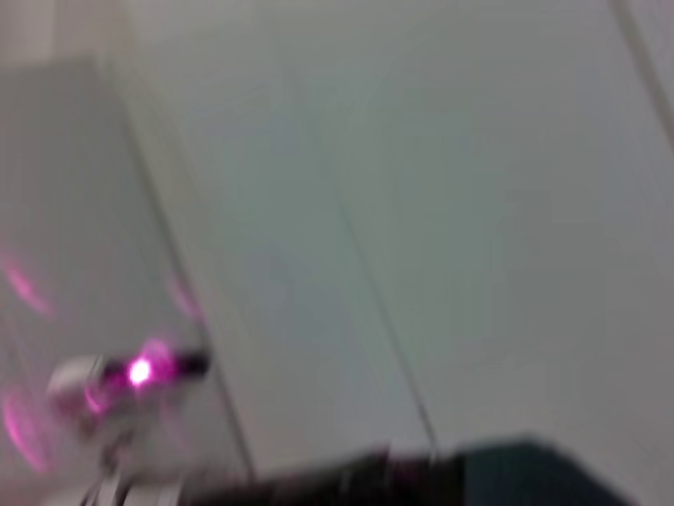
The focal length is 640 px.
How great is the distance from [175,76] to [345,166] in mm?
399

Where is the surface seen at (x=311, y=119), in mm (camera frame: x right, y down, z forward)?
(-34, -137, 652)

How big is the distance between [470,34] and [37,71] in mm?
929

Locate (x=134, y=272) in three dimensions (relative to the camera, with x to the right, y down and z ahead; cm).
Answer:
(-37.3, 3.2, 114.0)

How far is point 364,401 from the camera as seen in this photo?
2.410 feet

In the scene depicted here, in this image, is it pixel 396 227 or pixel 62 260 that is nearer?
pixel 396 227

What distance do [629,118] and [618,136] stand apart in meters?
0.013

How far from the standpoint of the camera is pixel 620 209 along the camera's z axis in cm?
39.2

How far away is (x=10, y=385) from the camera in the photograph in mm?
1036

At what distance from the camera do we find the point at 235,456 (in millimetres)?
1167

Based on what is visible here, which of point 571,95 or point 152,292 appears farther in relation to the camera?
point 152,292

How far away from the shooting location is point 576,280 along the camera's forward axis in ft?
1.433

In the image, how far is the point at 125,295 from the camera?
1128 mm

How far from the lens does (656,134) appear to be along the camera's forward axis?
358 mm

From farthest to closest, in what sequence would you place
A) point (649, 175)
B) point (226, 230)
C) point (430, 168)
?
point (226, 230)
point (430, 168)
point (649, 175)

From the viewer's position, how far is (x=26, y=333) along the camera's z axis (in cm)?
105.7

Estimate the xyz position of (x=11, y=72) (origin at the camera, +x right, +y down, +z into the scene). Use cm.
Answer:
(-56.8, -31.0, 109.7)

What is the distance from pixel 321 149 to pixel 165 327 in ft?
2.046

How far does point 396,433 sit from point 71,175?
0.755 metres

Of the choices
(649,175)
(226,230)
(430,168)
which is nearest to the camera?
(649,175)

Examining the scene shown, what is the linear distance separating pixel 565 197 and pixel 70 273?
35.97 inches

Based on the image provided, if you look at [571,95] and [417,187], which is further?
[417,187]

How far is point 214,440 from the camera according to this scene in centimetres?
115.2
